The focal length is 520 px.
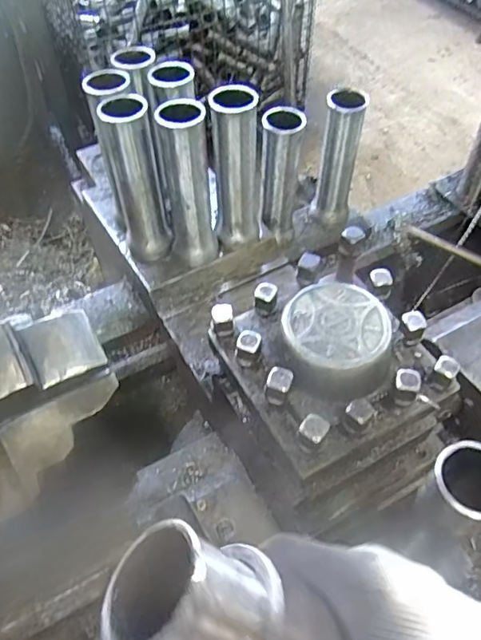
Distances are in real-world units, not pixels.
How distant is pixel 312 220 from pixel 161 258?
0.24 m

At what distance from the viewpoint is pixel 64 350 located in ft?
1.44

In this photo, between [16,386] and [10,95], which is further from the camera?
[10,95]

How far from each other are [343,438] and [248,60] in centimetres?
194.9

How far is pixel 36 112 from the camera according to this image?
6.736ft

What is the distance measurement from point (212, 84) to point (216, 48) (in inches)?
4.97

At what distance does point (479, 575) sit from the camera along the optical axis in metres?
1.26

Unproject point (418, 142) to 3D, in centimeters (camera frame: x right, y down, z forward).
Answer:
(78.4, -78.4, 227.3)

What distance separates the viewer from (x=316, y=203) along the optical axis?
757mm

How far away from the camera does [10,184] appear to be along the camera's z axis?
6.688ft

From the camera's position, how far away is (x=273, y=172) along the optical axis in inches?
25.38

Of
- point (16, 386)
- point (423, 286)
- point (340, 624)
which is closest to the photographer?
point (340, 624)

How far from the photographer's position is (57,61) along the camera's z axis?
201.9 cm

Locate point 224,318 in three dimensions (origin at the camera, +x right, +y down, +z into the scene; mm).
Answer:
(-13, -1, 426)

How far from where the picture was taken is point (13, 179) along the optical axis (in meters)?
2.05

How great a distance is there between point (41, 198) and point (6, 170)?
0.569 feet

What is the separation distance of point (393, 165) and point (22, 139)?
1535 mm

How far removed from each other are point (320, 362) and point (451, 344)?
215 millimetres

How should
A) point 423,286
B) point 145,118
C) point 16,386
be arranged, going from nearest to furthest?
point 16,386, point 145,118, point 423,286

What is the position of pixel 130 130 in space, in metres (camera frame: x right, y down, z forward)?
(-0.114, -0.196, 0.533)

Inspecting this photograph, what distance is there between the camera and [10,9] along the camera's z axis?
191.8 centimetres

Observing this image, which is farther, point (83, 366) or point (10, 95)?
point (10, 95)

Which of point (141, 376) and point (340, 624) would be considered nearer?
point (340, 624)
